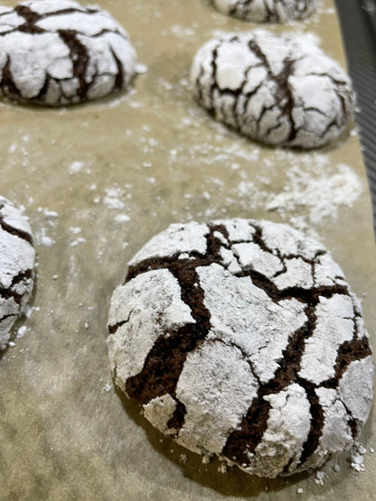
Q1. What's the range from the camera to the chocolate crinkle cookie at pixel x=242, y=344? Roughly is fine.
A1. 132 mm

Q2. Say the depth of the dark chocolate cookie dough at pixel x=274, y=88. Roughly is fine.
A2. 181 mm

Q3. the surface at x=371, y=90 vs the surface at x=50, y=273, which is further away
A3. The surface at x=371, y=90

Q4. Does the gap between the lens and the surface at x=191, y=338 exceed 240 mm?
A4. No

